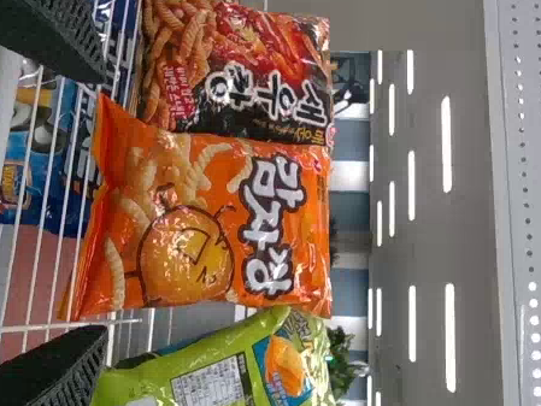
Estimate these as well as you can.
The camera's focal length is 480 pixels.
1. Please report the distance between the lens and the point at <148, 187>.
35 cm
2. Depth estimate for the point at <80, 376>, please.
15 cm
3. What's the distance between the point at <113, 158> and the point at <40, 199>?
12 cm
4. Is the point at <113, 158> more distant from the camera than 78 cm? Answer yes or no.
no
